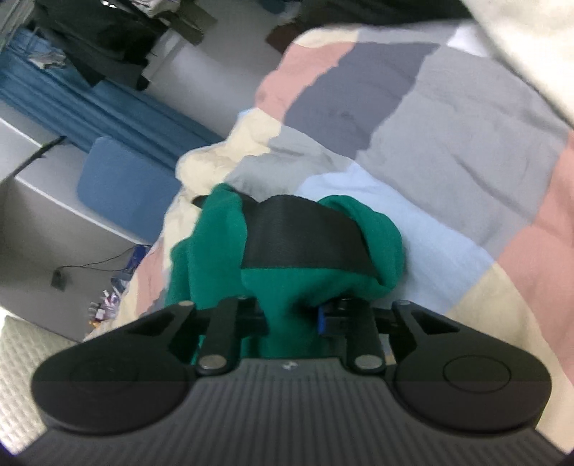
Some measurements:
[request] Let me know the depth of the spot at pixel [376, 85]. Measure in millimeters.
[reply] The depth is 262 mm.
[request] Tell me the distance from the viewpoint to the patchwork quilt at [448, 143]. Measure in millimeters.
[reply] Estimated at 170 mm.
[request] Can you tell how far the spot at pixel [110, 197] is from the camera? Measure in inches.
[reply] 42.5 in, roughly.
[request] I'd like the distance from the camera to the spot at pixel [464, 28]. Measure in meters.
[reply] 0.183 m.
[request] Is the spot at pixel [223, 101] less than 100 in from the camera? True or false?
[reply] True.
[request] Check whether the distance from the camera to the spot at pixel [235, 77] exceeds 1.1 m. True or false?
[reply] True.
